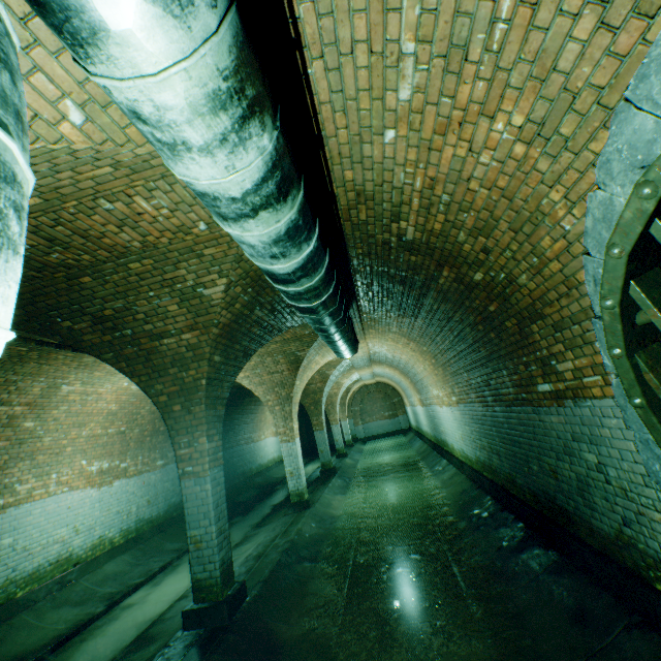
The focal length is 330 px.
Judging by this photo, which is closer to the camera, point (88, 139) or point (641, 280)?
point (641, 280)

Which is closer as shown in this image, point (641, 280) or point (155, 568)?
point (641, 280)

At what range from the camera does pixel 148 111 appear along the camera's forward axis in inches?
47.5

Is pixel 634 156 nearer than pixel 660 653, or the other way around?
pixel 634 156

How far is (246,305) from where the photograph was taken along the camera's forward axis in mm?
4902

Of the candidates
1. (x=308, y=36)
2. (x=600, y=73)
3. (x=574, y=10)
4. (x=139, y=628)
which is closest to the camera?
(x=574, y=10)

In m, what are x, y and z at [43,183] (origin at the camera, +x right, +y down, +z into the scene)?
(-2.09, -1.08, 2.41)

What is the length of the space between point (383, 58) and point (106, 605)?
970 cm

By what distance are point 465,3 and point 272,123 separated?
116 cm

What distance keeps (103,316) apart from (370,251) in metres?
3.65

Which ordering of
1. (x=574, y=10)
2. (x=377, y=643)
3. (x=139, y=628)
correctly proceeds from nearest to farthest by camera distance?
(x=574, y=10) < (x=377, y=643) < (x=139, y=628)

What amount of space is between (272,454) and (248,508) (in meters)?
8.58

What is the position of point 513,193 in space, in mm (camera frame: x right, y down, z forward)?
(1420, -1060, 2561)

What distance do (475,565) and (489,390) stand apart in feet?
8.76

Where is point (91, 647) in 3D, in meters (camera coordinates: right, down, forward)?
(-3.90, 5.16, 5.39)

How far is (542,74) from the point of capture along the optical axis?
5.80 ft

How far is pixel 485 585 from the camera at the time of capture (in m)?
4.44

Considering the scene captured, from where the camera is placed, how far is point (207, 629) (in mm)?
4227

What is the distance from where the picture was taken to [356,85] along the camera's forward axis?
2.22 metres

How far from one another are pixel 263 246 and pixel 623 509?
3.92m

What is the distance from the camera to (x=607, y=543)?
3420 millimetres

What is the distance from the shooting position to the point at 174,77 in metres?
1.11

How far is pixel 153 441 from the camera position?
35.8ft
